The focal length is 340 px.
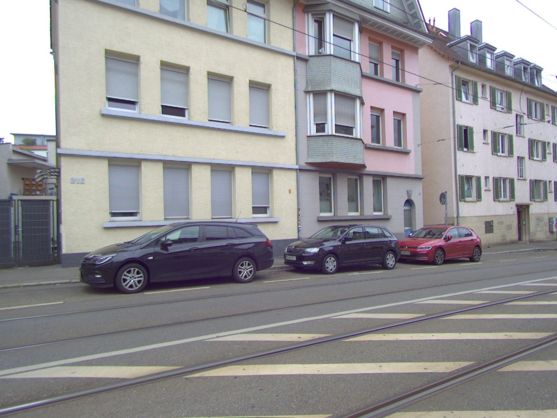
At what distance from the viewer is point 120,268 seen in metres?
6.88

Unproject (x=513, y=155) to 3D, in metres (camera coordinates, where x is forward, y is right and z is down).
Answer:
(25.24, 16.52, -3.63)

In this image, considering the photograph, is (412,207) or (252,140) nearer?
(252,140)

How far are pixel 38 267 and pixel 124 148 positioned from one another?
4.07 meters

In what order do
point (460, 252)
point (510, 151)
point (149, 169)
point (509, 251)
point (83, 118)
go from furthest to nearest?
point (510, 151) > point (509, 251) > point (460, 252) > point (149, 169) > point (83, 118)

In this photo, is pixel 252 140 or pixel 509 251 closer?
pixel 252 140

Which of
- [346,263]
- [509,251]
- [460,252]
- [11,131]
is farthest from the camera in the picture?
[11,131]

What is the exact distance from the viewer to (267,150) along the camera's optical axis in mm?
13633

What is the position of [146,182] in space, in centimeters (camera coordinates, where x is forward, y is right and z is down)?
(1094, -430, -84)

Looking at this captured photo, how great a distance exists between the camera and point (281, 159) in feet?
45.9

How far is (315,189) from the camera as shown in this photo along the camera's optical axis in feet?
49.1

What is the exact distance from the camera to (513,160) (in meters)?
25.2

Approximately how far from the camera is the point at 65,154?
31.6ft

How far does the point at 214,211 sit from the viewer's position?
41.1ft

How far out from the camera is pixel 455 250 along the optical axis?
1398 centimetres

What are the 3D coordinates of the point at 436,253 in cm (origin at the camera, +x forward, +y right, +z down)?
(1327, 593, 161)

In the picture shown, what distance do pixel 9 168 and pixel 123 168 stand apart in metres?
21.4

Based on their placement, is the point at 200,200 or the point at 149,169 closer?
the point at 149,169

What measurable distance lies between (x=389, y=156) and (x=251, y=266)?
1195cm

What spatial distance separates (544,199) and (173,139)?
96.2ft

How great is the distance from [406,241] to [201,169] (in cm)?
822

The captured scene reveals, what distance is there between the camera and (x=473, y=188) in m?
22.2

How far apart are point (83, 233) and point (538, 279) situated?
12331 mm
